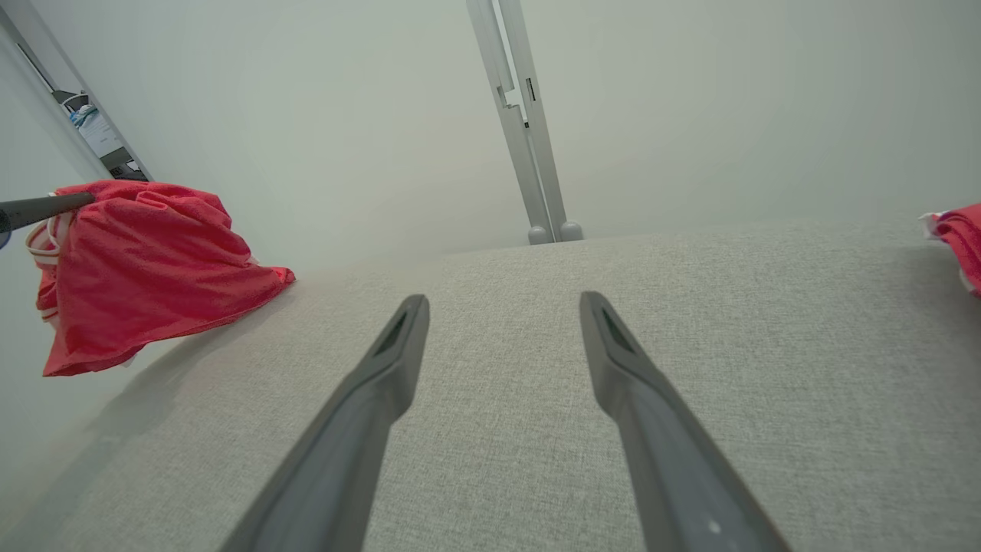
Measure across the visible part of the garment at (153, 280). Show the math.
Real size ~ 17.5 cm
Opposite edges: (119, 180), (173, 337)
Apparent size = sqrt((173 - 119)**2 + (337 - 180)**2) = 166 px
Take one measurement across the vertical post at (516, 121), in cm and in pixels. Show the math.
Real size ~ 7.7 cm
Opposite edges: (501, 125), (544, 114)
Apparent size = sqrt((544 - 501)**2 + (125 - 114)**2) = 44 px
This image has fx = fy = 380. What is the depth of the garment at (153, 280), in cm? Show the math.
Distance from the camera = focal length * real size / apparent size = 380 * 17.5 / 166 = 40.1 cm
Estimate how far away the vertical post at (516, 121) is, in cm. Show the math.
Distance from the camera = focal length * real size / apparent size = 380 * 7.7 / 44 = 66.5 cm
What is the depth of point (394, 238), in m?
0.894
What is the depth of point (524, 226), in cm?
77.2
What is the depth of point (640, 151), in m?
0.623
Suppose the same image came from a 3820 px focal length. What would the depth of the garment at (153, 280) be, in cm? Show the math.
Distance from the camera = focal length * real size / apparent size = 3820 * 17.5 / 166 = 402.7 cm
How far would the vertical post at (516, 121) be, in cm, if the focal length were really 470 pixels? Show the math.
Distance from the camera = focal length * real size / apparent size = 470 * 7.7 / 44 = 82.2 cm
